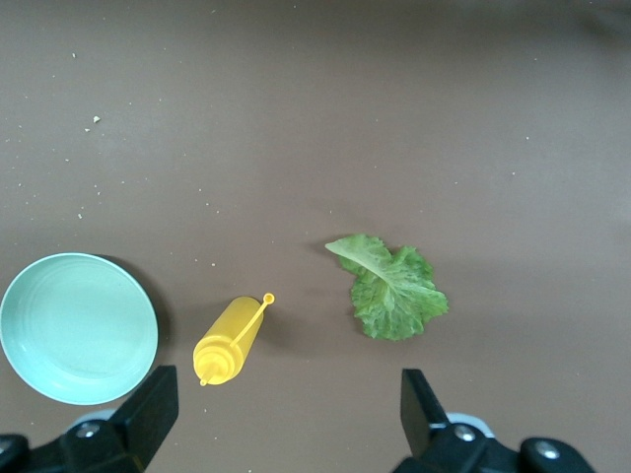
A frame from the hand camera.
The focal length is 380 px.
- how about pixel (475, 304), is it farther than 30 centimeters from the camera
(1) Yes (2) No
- (1) Yes
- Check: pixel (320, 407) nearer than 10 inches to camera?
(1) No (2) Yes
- (1) No
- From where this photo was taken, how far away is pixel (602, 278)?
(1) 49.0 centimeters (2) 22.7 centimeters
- (1) 49.0 centimeters
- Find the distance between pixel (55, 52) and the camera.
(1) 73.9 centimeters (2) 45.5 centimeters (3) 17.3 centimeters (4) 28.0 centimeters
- (2) 45.5 centimeters
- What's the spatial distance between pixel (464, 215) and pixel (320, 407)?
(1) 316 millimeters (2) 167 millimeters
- (1) 316 millimeters
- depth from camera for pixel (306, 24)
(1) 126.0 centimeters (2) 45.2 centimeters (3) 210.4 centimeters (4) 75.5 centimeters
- (2) 45.2 centimeters
